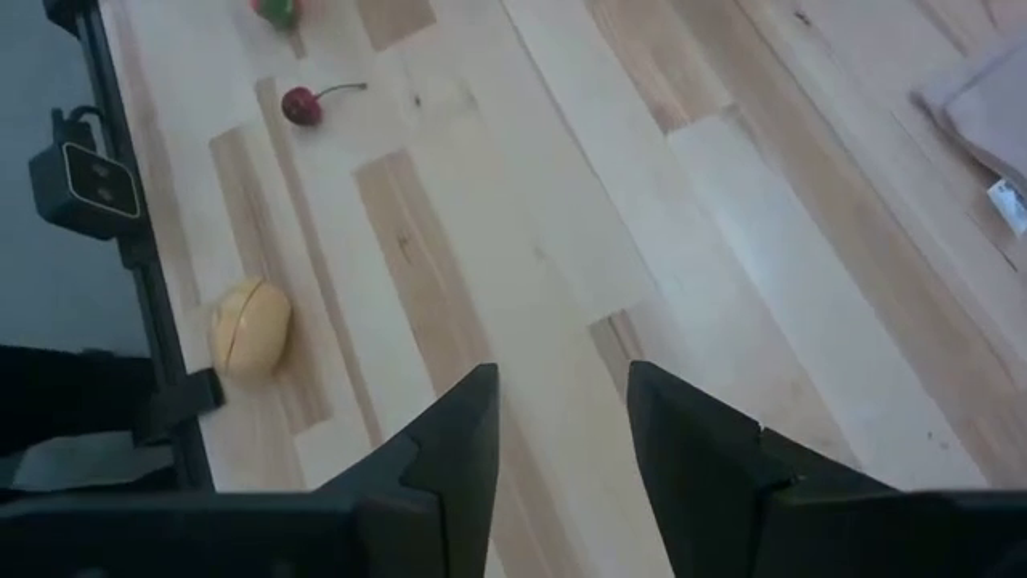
(1) Suppose the image were accidentally flipped left-to-right. On which side of centre would the red strawberry at (300, 106) then be, left or right?
[A] right
[B] left
Solution: [A]
(2) To drop the tan toy potato out of the shot soonest, which way should the camera pan, right or left?
[A] right
[B] left
Solution: [A]
(3) Turned upside down by a half turn, would the image show the tan toy potato in its left half?
[A] no
[B] yes
Solution: [A]
